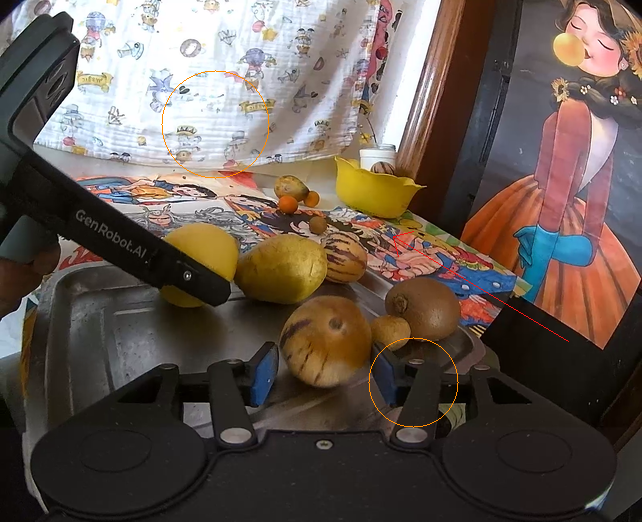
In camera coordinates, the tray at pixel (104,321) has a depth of 15.2 centimeters.
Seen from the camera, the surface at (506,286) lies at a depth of 36.1 centimeters.
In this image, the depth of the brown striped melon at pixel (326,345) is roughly 12.8 centimeters.
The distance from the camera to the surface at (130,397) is 6.4 centimeters.
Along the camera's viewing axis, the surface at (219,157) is 49.5 centimeters out.
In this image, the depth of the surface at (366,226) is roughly 51.9 centimeters.
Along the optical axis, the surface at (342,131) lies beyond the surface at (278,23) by 24.9 centimeters.
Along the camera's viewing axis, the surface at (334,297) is 14.7 centimeters out.
